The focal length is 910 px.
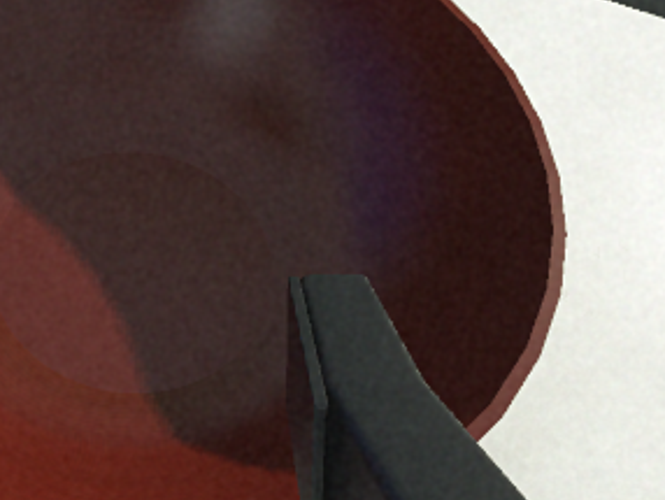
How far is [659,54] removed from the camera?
35.2cm

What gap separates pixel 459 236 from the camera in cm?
23.6

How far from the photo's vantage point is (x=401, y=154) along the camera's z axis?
25.6cm

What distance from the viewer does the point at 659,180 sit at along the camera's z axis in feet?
1.033

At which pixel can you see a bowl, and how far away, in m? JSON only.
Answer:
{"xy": [126, 191], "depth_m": 0.256}

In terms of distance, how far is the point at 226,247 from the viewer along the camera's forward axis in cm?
25.4
